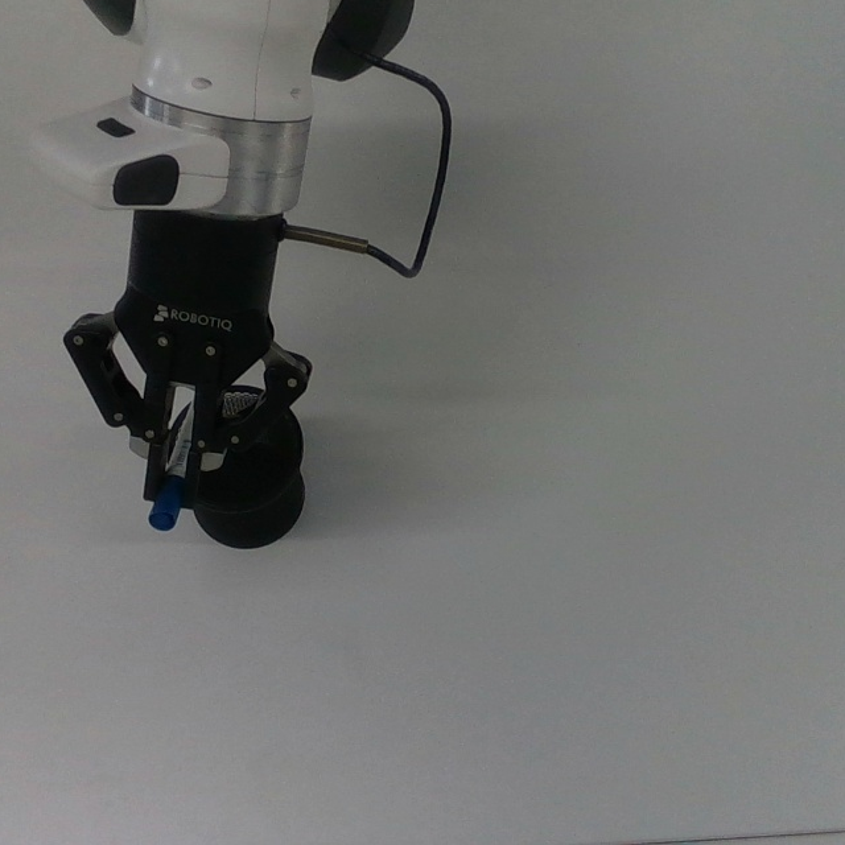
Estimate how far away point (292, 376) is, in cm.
62.3
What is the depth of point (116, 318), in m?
0.62
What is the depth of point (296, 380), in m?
0.62
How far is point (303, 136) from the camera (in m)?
0.57
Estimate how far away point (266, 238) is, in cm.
58.9
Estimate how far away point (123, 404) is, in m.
0.64
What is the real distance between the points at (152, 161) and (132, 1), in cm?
9.5
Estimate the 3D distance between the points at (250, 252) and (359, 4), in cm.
15.6
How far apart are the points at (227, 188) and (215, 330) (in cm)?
9.0
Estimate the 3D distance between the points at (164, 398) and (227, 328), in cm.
5.2
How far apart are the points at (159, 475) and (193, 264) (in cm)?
14.3
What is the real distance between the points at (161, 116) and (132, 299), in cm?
10.7
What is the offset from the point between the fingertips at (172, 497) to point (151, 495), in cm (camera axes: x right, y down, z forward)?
-0.9, -0.2, -1.2
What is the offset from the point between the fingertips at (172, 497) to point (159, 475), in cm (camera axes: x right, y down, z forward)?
-0.6, -1.3, -0.8
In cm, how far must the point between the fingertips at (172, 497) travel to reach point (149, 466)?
2.8
